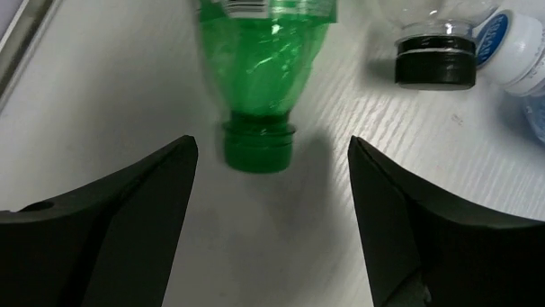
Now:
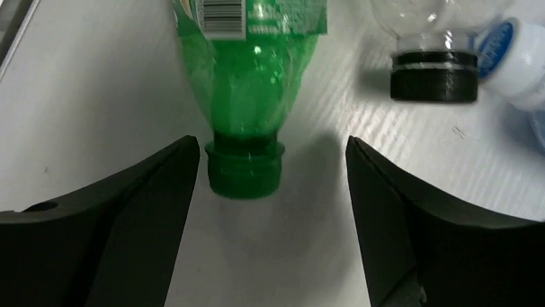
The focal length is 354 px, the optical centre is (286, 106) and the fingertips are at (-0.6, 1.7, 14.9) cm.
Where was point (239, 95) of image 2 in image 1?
[257, 74]
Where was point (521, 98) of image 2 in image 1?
[515, 84]
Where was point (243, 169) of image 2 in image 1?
[257, 144]
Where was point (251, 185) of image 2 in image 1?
[264, 160]
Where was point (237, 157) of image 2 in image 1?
[253, 132]
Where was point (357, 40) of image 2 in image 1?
[363, 32]
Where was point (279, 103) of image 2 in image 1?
[293, 83]
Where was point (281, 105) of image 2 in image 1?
[294, 85]
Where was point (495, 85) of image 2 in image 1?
[492, 71]
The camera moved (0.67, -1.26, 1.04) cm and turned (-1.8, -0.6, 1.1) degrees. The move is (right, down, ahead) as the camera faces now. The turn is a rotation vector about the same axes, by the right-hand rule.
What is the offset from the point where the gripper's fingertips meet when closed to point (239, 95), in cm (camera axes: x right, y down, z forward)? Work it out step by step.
Match in image 1: (257, 74)
Lens distortion: small
With the camera's turn undone = (257, 74) rotated by (1.8, 0.6, -1.1) degrees = (260, 63)
Shift in y = 63 - 95 = -32 px
Pixels from centre = 63 - 106 = -43 px
Depth = (focal length × move down - pixels from centre × move ahead) / shift = (354 × (-1.26) - (-43) × 1.04) / (-32) = (-446.04 - (-44.72)) / (-32) = -401.32 / (-32) = 12.5 cm
Right of the camera = (x - centre x) × depth / focal length = (239 - 286) × 12.5 / 354 = -1.7 cm
Down from the camera = (y - centre y) × depth / focal length = (95 - 106) × 12.5 / 354 = -0.4 cm
Offset = (right, down, depth) - fingertips = (-1.7, -0.4, 12.5) - (-0.6, 1.7, 14.9) = (-1.1, -2.1, -2.4) cm
Would closing now pinch that exact spot? no
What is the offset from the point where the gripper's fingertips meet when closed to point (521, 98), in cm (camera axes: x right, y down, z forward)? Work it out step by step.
Match in image 1: (515, 84)
Lens distortion: small
With the camera's turn undone = (515, 84) rotated by (1.8, 0.6, -1.1) degrees = (520, 68)
Shift in y = 68 - 98 = -30 px
Pixels from centre = 68 - 106 = -38 px
Depth = (focal length × move down - pixels from centre × move ahead) / shift = (354 × (-1.26) - (-38) × 1.04) / (-30) = (-446.04 - (-39.52)) / (-30) = -406.52 / (-30) = 13.6 cm
Right of the camera = (x - centre x) × depth / focal length = (521 - 286) × 13.6 / 354 = 9.0 cm
Down from the camera = (y - centre y) × depth / focal length = (98 - 106) × 13.6 / 354 = -0.3 cm
Offset = (right, down, depth) - fingertips = (9.0, -0.3, 13.6) - (-0.6, 1.7, 14.9) = (9.6, -2.0, -1.3) cm
Would closing now pinch that exact spot? no
